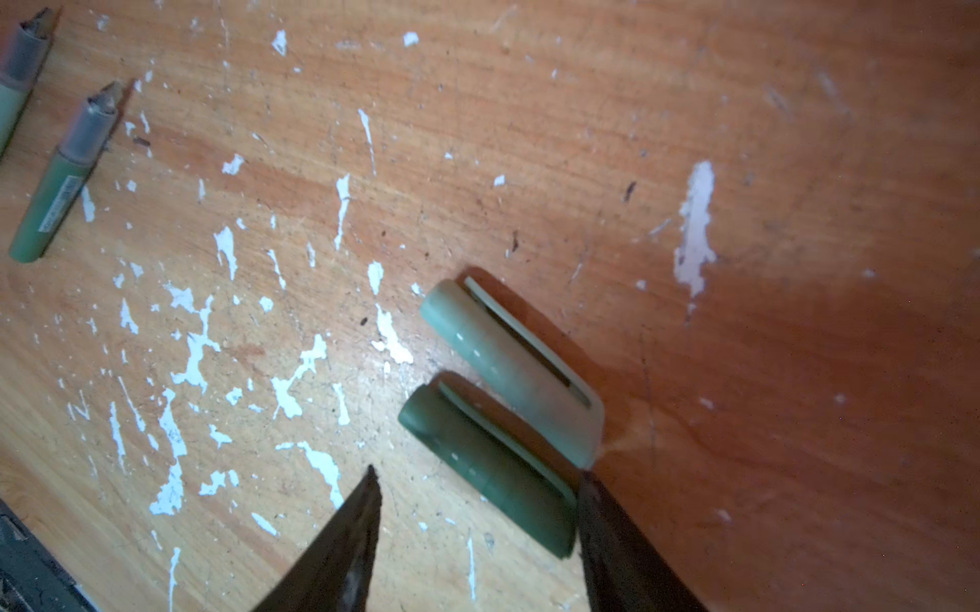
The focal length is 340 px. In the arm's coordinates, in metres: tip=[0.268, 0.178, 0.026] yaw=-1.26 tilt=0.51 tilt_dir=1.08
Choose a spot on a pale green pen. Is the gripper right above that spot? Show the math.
Pale green pen: pixel (73, 160)
Going straight down, the gripper lands at: (477, 487)
Offset right in the picture ≈ -0.189 m
Offset up in the picture ≈ 0.101 m
Picture right, in the arm's axes = (cos(yaw), sin(yaw)) = (cos(-1.26), sin(-1.26)) = (0.306, -0.952)
Picture up, in the arm's axes = (-sin(yaw), cos(yaw)) = (0.952, 0.306)
Move = offset right × picture right + offset up × picture up = -0.189 × (0.306, -0.952) + 0.101 × (0.952, 0.306) = (0.038, 0.211) m
Target = tip + move = (0.268, 0.178) + (0.038, 0.211) = (0.306, 0.389) m
Distance to move = √(0.038² + 0.211²) = 0.214 m
Lined up (within 0.02 m)? 0.214 ≥ 0.02, so no
